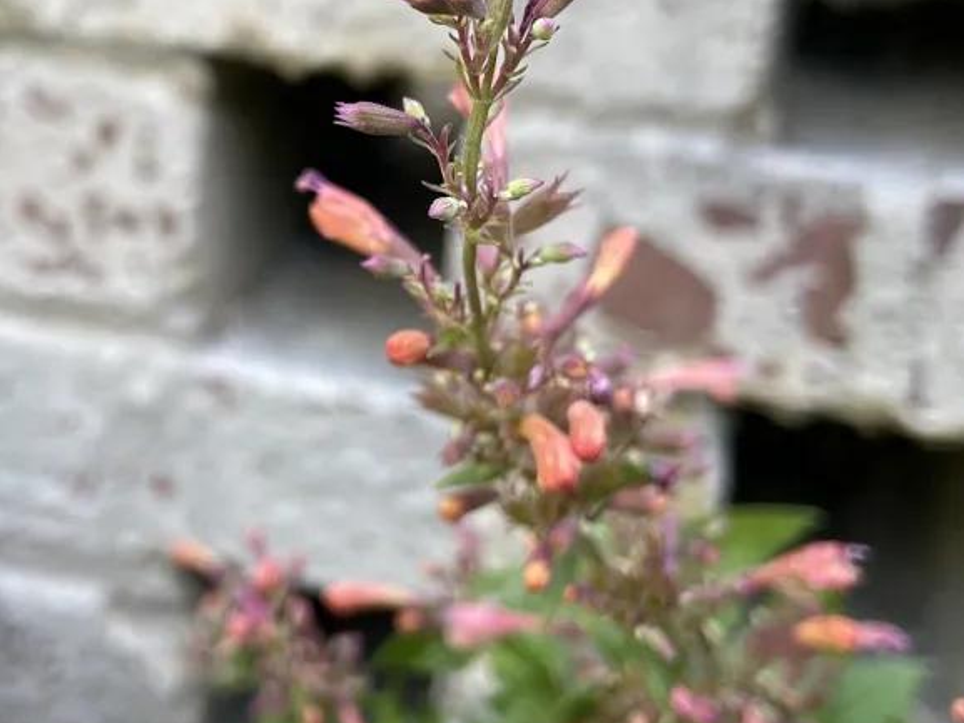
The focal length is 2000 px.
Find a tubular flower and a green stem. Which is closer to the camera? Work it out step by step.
Tubular flower: pixel (353, 221), depth ≈ 30.6 cm
Green stem: pixel (471, 242), depth ≈ 26.3 cm
Comparison: 26.3 < 30.6
Closer: green stem
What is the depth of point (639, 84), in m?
0.41
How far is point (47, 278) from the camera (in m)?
0.45
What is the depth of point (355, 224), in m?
0.31
